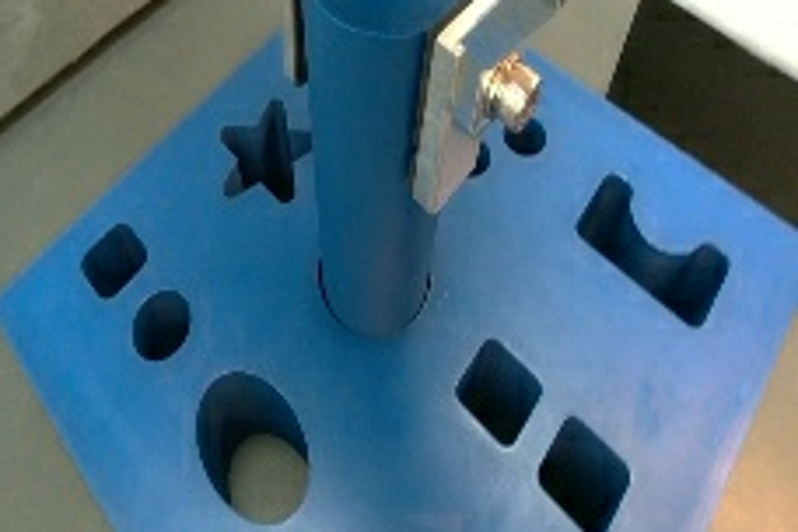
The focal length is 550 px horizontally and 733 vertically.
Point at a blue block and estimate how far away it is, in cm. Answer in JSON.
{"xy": [540, 460], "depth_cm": 17.9}
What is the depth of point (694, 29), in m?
0.26
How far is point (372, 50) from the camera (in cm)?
11.6
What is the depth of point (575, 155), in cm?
23.3
